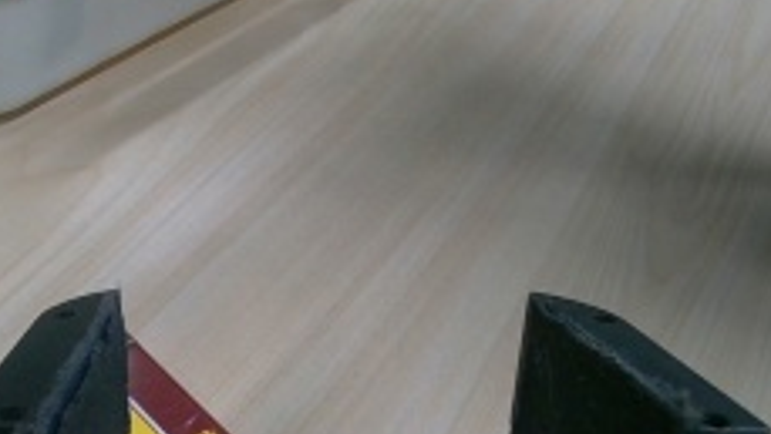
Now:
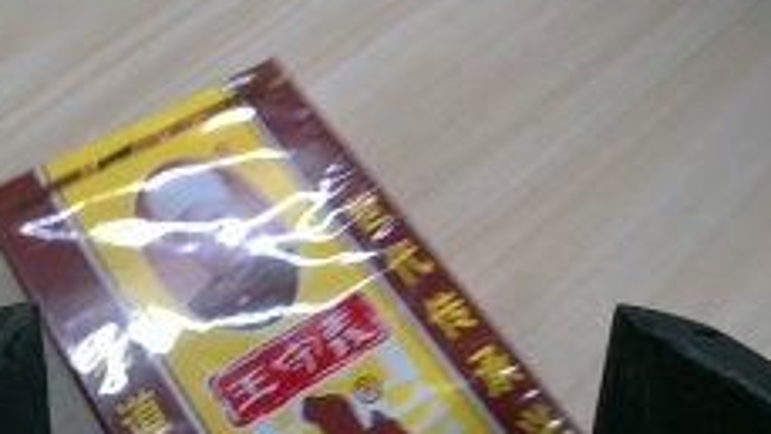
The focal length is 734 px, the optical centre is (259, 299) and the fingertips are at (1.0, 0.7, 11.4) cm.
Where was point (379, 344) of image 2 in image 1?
out of view
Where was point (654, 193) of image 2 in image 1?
[419, 376]
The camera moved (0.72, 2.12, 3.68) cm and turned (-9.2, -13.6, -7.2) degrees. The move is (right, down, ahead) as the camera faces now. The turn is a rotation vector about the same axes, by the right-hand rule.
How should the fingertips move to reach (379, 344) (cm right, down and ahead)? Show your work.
Match in image 1: out of view, so can't triangulate
Depth ~ 11.2 cm
Right of the camera = (x - centre x) * depth / focal length = (379 - 259) * 11.2 / 734 = 1.8 cm
Down from the camera = (y - centre y) * depth / focal length = (344 - 299) * 11.2 / 734 = 0.7 cm
Offset = (right, down, depth) - fingertips = (1.8, 0.7, 11.2) - (1.0, 0.7, 11.4) = (0.8, 0.0, -0.2) cm
Would the fingertips close on that exact spot? yes
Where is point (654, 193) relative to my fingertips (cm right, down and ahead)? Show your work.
Match in image 1: (419, 376)
Lens distortion: small
Without the rotation = (419, 376) rotated by (9.2, 13.6, 7.2) degrees = (609, 292)
Shift in y = 292 - 193 = 99 px
Pixels from centre = 292 - 299 = -7 px
Depth = (focal length * move down - pixels from centre * move ahead) / shift = (734 * 2.12 - (-7) * 3.68) / 99 = (1556.08 - (-25.76)) / 99 = 1581.84 / 99 = 16.0 cm
Right of the camera ~ 8.7 cm
Down from the camera ~ -2.4 cm
Offset = (right, down, depth) - fingertips = (8.7, -2.4, 16.0) - (1.0, 0.7, 11.4) = (7.7, -3.1, 4.6) cm
Would the fingertips close on that exact spot? no
